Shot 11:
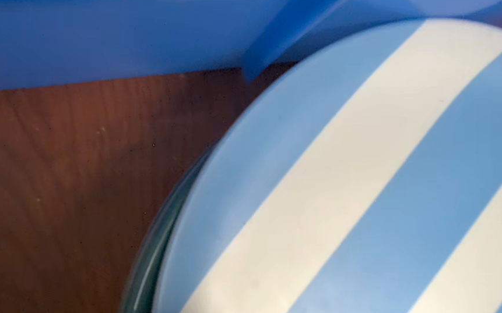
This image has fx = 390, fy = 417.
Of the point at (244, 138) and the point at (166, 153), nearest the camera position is the point at (244, 138).
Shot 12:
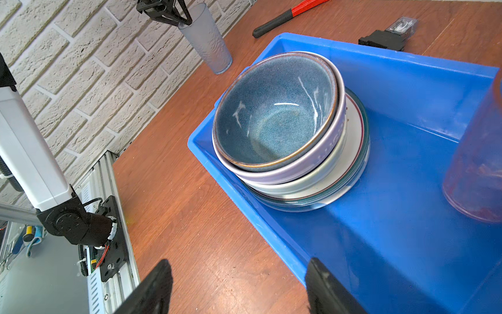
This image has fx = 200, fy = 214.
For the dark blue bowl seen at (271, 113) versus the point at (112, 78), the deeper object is the point at (112, 78).
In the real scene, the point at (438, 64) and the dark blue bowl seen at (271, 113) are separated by 0.175 m, point to point.
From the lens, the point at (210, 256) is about 0.324 m away.
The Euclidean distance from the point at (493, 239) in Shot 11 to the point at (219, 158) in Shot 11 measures 0.101 m.
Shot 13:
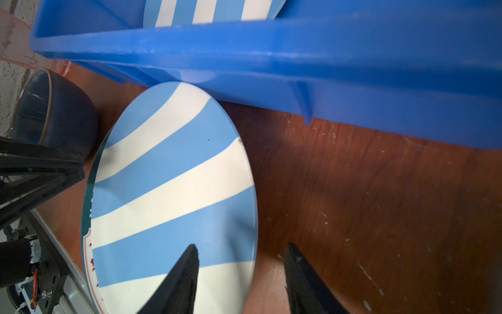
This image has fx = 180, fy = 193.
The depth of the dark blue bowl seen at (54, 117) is 0.207 m.
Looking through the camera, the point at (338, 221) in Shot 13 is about 0.121 m away.
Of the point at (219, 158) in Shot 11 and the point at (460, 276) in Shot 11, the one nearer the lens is the point at (219, 158) in Shot 11.
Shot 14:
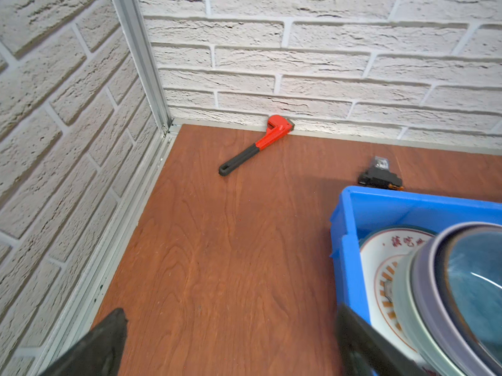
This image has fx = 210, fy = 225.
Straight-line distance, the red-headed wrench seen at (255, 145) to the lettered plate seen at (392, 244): 0.310 m.
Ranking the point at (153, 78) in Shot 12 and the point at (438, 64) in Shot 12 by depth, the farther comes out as the point at (153, 78) in Shot 12.
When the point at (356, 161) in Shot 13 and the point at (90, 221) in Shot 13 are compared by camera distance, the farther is the point at (90, 221) in Shot 13.
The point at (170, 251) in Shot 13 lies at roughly 0.132 m from the camera.
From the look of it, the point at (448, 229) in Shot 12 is 0.219 m from the camera.
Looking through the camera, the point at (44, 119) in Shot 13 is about 0.280 m away.
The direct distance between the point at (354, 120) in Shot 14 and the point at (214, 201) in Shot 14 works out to 0.393 m.
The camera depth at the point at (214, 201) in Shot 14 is 0.424 m.
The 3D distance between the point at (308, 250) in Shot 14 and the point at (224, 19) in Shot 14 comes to 0.438 m.
